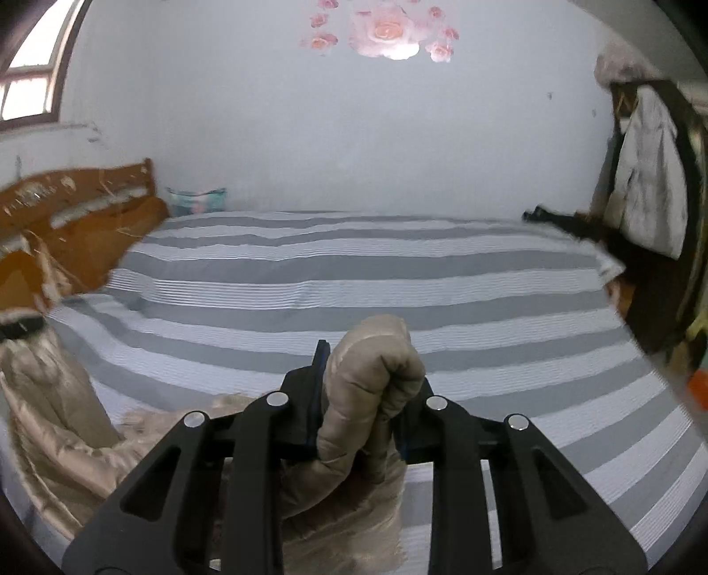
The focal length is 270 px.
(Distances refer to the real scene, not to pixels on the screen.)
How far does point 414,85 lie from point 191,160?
1269 mm

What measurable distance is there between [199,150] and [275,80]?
0.57 meters

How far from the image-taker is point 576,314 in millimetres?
643

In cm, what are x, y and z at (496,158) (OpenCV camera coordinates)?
(73.9, -67.8, 121.2)

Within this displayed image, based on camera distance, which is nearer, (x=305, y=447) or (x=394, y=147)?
(x=305, y=447)

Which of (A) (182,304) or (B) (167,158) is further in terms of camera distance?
(B) (167,158)

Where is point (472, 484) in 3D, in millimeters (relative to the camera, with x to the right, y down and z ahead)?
(26, 45, 46)

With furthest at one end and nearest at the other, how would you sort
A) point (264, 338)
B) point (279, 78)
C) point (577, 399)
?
1. point (279, 78)
2. point (264, 338)
3. point (577, 399)

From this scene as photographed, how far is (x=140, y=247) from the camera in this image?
83.9cm

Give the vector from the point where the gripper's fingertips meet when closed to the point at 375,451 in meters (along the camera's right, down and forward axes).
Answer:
(0.005, 0.018, -0.052)

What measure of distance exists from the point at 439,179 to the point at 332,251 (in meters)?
0.79

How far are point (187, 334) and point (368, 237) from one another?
0.64 metres

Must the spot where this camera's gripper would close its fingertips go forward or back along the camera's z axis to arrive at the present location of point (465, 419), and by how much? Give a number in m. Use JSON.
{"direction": "back", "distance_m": 0.063}

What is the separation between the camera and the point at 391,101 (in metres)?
1.12

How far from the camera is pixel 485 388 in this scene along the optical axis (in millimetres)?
484

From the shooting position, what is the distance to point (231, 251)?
34.09 inches

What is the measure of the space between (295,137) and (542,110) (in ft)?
4.59

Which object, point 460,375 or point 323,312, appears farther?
point 323,312

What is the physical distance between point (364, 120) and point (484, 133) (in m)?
0.63

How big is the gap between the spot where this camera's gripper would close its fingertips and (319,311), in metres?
0.62

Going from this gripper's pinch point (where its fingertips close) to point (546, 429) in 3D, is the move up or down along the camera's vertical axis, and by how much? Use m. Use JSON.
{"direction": "down", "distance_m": 0.245}

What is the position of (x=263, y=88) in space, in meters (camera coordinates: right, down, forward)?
(-0.488, -1.007, 1.071)

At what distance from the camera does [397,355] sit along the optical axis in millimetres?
67

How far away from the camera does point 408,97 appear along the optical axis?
3.620ft

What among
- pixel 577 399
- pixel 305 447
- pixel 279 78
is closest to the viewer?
pixel 305 447

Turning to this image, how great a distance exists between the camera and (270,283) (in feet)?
2.61

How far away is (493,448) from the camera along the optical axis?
61mm
